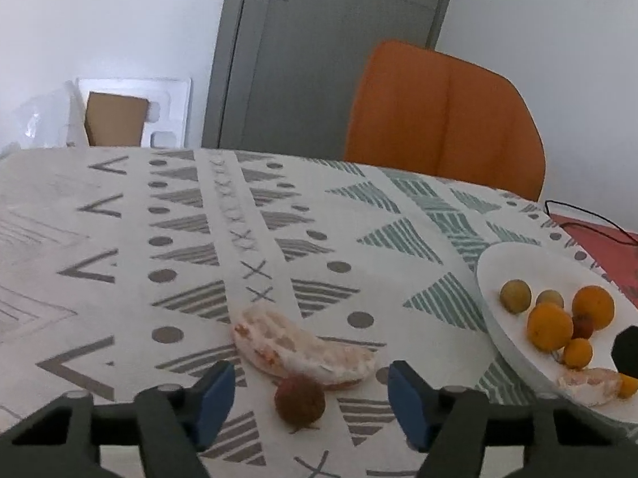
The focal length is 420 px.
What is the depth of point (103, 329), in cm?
21.6
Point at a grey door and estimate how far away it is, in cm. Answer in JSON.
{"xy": [334, 17], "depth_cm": 141.0}
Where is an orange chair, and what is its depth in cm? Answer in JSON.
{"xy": [442, 118], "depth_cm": 77.0}
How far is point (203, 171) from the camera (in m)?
0.40
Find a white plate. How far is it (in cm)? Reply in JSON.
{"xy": [504, 265], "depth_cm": 33.0}
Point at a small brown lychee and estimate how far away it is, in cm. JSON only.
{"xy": [299, 399], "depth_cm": 20.1}
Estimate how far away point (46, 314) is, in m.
0.21
